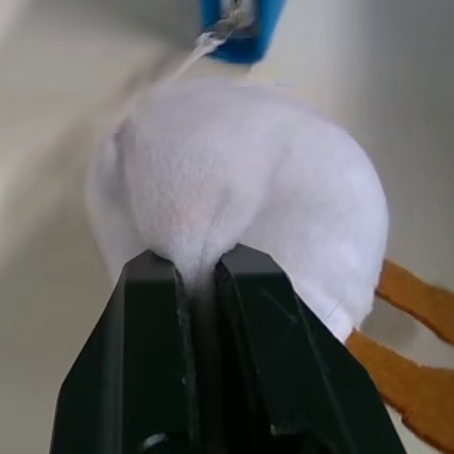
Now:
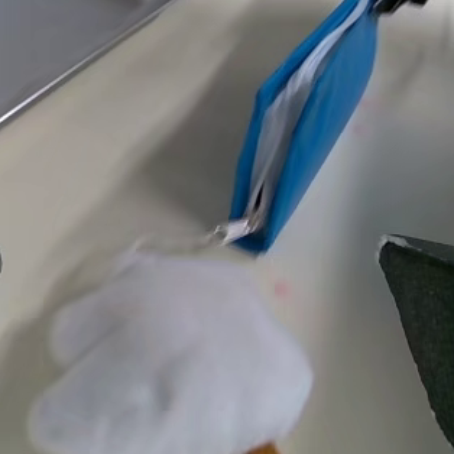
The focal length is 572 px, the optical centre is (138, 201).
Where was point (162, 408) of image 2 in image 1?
hidden
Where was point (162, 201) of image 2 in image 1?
[100, 24]
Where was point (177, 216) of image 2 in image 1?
[124, 40]
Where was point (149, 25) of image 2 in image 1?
out of view
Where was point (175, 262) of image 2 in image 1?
[133, 105]
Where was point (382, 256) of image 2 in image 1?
on the gripper
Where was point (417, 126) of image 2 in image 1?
out of view
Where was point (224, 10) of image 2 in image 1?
out of view
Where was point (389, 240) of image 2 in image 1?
on the gripper
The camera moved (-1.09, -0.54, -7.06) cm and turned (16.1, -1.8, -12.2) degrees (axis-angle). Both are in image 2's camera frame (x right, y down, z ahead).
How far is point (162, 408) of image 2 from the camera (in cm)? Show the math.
In image 1: hidden, so can't triangulate
Estimated depth ~ 19.5 cm
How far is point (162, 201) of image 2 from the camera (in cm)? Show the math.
In image 1: (100, 24)
Lens distortion: small
Without the rotation = (100, 24) rotated by (-16.1, 1.8, 12.2) degrees = (139, 187)
Parallax in x = 139 - 162 = -23 px
Pixels from centre = 139 - 138 = 1 px
Depth = (focal length * move right - pixels from centre * move ahead) / parallax = (572 * (-1.09) - 1 * (-7.06)) / (-23) = (-623.48 - (-7.06)) / (-23) = -616.42 / (-23) = 26.8 cm
